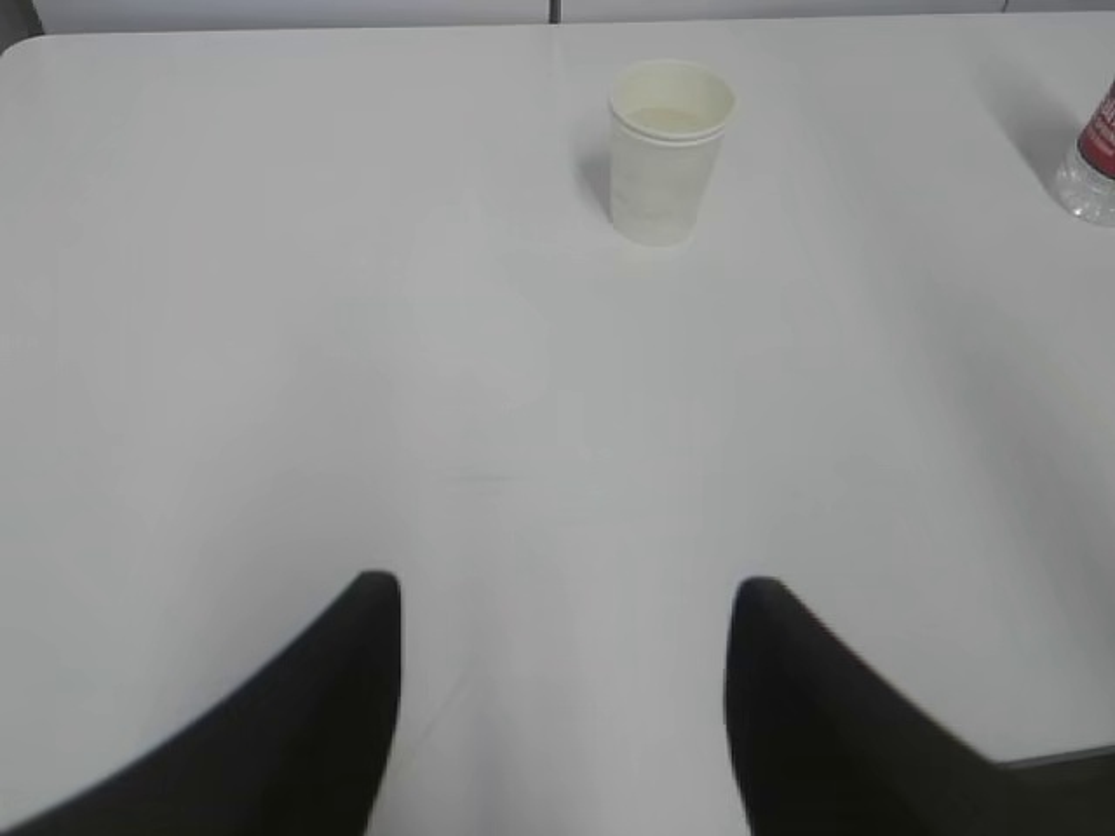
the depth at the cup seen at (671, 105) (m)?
Roughly 0.503 metres from the viewpoint.
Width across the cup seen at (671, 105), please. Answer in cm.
It measures about 5.8 centimetres.
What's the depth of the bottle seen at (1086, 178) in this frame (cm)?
Somewhere near 53.8 centimetres.
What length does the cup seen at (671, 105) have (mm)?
102 millimetres, roughly.
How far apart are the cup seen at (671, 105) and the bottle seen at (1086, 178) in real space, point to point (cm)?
The distance is about 26.7 centimetres.
